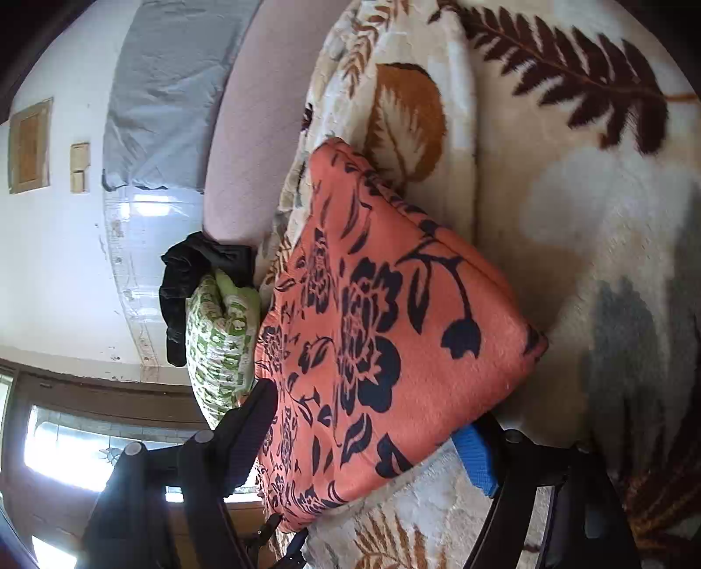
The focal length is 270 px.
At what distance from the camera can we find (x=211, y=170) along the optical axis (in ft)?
1.457

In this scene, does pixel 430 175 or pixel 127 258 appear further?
pixel 127 258

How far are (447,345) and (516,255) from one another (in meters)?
0.045

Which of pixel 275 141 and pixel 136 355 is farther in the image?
pixel 136 355

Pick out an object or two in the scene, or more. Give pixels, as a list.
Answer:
- window (87, 455)

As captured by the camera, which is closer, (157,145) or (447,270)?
(447,270)

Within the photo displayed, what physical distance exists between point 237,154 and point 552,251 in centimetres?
49.9

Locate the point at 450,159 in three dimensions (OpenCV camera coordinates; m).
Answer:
(0.046, -0.073, 0.111)

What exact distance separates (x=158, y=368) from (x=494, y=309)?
1.526 m

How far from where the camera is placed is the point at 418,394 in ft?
0.280

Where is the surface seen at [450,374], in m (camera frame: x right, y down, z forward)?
(0.029, 0.020, 0.076)

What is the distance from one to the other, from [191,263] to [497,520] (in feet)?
2.245

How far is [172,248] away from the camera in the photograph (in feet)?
1.779

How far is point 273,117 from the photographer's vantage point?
0.350 meters

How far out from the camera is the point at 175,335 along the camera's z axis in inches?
22.84

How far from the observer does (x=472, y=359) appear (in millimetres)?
71

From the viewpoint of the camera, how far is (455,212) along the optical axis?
4.41 inches

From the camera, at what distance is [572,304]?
0.215 feet
